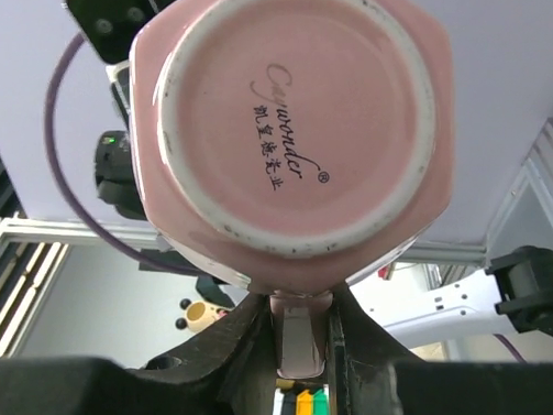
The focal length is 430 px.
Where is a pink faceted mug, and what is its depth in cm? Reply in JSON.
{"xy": [292, 87], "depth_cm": 7.9}
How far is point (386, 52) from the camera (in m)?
0.080
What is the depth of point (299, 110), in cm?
8.0
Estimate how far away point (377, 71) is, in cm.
8.1
